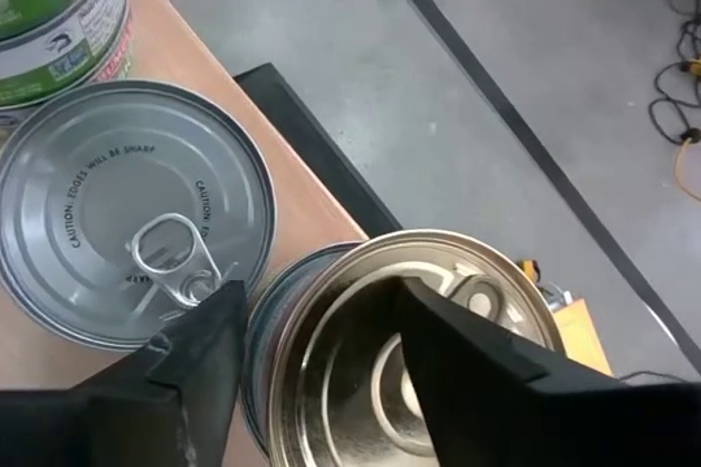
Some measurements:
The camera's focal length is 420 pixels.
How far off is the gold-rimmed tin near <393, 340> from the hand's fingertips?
Looks like 0.018 meters.
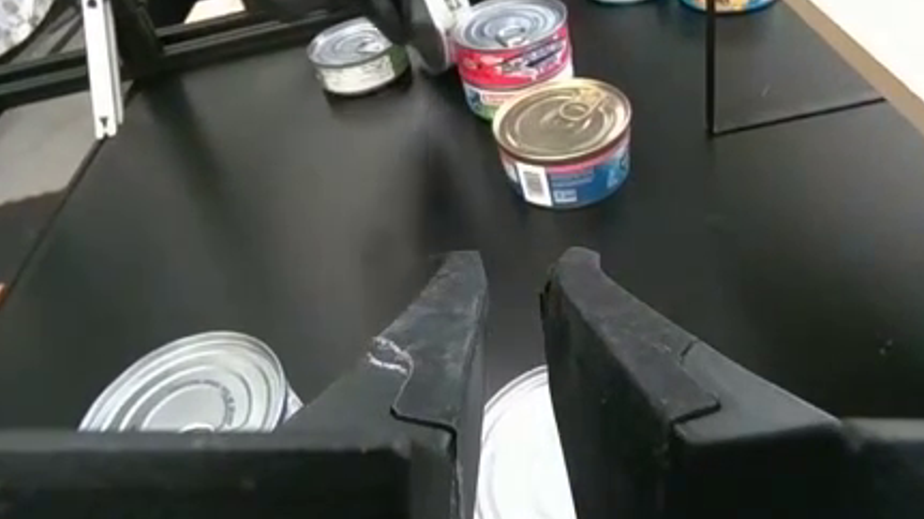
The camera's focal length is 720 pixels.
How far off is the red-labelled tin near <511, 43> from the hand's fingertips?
Looks like 0.392 meters.
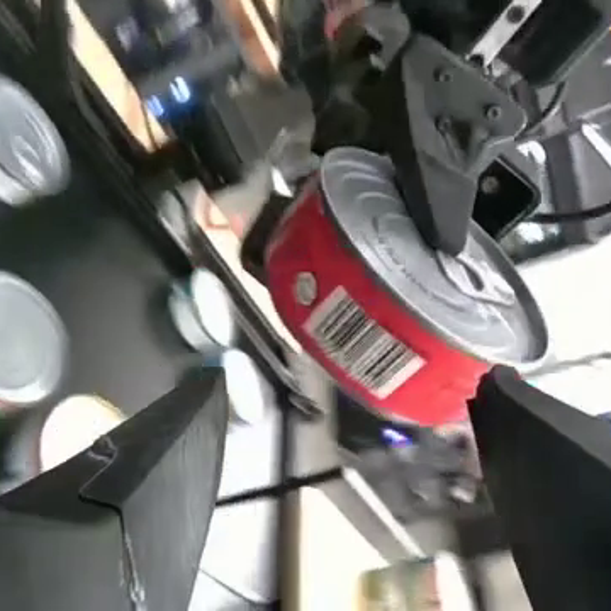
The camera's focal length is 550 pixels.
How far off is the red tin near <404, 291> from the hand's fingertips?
Looks like 0.036 meters.
